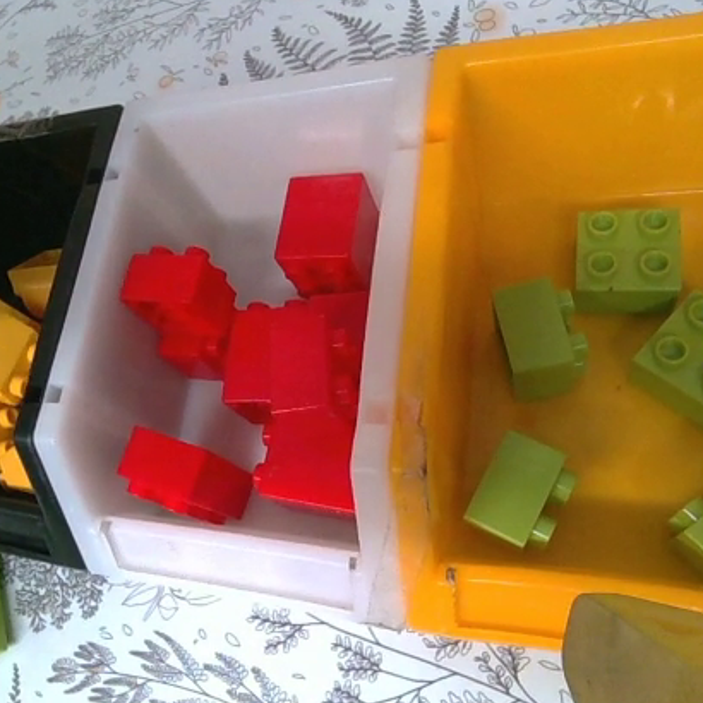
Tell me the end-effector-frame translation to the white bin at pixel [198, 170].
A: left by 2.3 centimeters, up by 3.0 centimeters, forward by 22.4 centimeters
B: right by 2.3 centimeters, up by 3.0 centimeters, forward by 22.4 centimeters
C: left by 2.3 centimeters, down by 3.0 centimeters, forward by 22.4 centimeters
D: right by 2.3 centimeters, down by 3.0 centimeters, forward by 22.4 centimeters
A
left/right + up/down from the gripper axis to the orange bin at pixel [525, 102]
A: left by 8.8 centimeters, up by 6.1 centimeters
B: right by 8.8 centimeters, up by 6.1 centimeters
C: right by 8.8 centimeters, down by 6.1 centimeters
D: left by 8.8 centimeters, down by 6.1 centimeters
B
